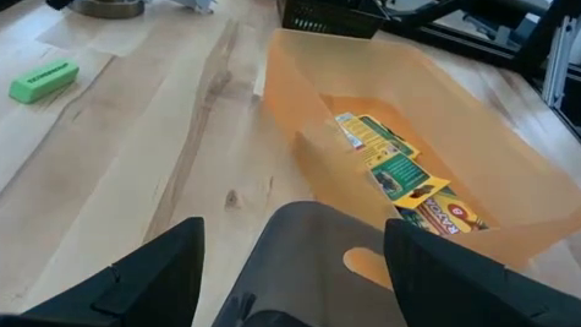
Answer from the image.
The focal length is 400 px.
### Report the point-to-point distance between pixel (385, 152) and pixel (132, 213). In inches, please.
8.5 in

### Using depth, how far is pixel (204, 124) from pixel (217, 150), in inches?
1.4 in

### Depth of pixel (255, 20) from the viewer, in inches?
22.1 in

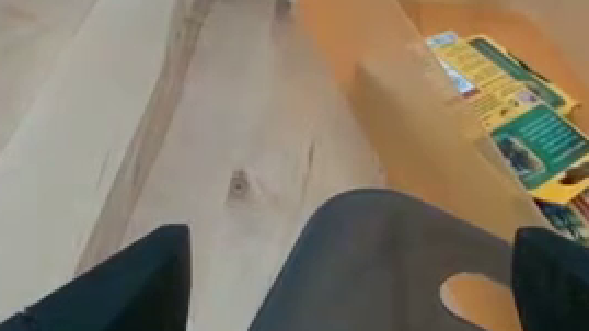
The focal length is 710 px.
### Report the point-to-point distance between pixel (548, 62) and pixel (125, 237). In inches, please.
11.5 in

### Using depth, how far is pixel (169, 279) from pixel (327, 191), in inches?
8.4 in

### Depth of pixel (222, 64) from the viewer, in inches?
13.7 in

